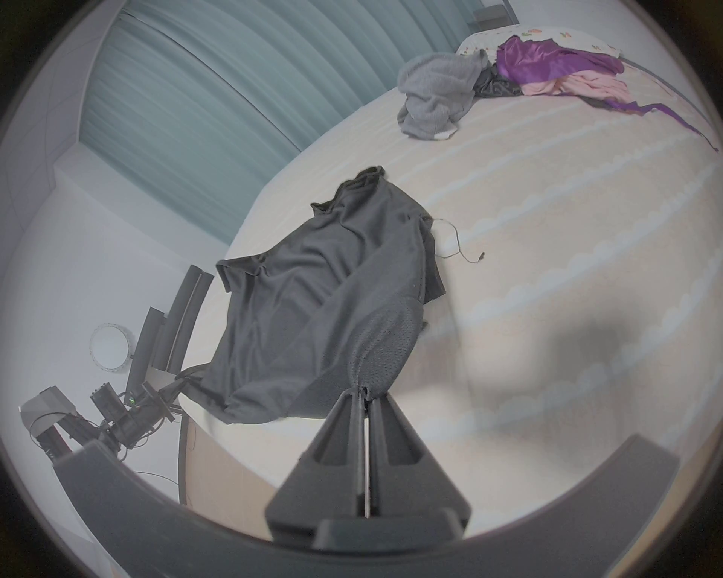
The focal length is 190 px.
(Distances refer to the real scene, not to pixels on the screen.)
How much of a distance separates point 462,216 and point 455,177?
2.76 inches

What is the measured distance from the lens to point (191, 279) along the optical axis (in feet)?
5.847

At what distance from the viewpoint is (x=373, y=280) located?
18.7cm

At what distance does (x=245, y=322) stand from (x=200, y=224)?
8.118ft

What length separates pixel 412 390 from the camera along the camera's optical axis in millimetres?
141

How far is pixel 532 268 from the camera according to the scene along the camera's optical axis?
12.2 centimetres

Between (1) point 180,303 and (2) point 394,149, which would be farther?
(1) point 180,303

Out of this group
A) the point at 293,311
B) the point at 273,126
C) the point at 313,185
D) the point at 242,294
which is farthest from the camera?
the point at 273,126

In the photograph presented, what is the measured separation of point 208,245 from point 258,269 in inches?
92.71

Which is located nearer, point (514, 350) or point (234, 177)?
point (514, 350)

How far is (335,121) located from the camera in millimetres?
1128

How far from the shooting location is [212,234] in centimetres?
206.3

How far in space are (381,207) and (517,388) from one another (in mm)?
245

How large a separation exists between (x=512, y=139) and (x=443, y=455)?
0.355 metres

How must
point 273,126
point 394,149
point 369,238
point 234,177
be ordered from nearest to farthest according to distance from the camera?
point 369,238 < point 394,149 < point 273,126 < point 234,177

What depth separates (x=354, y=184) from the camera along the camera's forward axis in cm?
29.3

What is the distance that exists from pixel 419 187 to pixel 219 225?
2545mm

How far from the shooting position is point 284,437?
188 mm

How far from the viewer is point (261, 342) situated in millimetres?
290

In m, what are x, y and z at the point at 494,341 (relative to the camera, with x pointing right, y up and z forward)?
(0.096, -0.038, 0.121)

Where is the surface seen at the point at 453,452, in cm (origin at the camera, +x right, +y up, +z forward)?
(6.4, -11.2, 10.2)

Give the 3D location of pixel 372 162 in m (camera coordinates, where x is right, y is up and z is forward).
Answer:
(0.023, 0.258, 0.353)

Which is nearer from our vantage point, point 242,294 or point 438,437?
point 438,437
